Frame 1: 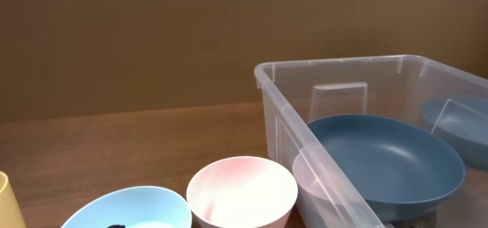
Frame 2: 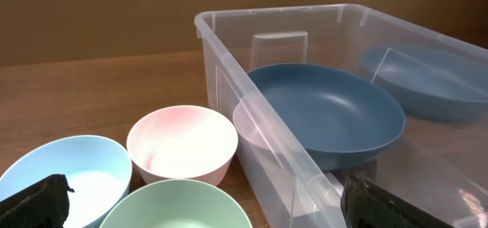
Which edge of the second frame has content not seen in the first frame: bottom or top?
bottom
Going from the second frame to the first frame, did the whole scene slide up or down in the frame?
down
